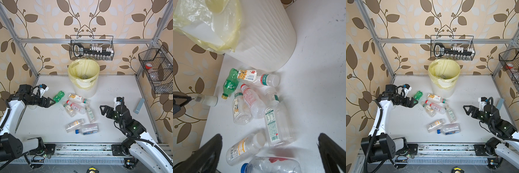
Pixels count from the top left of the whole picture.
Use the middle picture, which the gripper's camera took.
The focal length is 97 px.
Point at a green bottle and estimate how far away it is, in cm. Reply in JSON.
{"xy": [229, 83], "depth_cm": 50.6}
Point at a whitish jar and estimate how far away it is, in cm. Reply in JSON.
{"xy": [208, 100], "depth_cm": 59.9}
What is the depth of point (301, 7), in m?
0.413
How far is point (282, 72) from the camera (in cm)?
36.4
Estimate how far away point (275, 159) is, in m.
0.237
